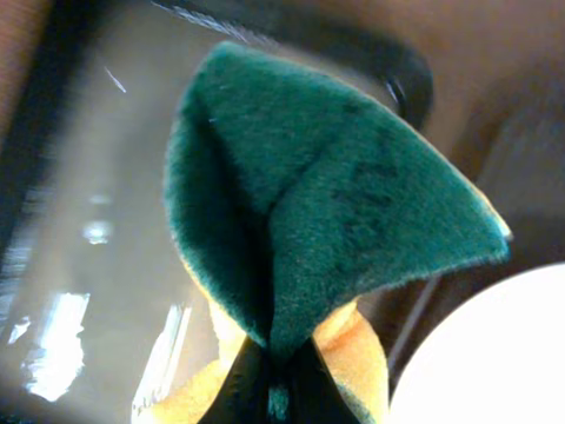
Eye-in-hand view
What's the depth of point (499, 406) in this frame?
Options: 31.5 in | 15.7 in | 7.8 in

7.8 in

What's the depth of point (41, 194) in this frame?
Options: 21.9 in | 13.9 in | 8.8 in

8.8 in

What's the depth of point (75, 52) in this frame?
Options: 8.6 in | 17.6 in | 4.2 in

8.6 in

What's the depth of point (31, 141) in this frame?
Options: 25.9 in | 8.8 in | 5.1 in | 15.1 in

8.8 in

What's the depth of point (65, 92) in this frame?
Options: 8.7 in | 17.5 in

8.7 in

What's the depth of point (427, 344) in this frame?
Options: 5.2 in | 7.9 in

7.9 in

